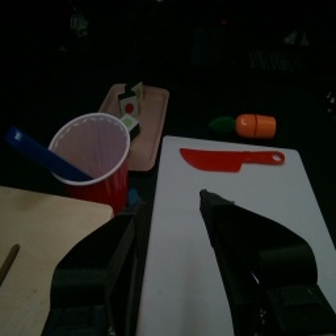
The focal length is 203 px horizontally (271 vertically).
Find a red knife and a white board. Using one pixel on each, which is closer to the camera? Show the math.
Red knife: at (230, 159), depth ≈ 36.1 cm
White board: at (269, 210), depth ≈ 30.5 cm
Comparison: 30.5 < 36.1
Closer to the camera: white board
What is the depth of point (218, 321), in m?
0.225
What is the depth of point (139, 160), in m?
0.362
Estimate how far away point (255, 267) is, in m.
0.077
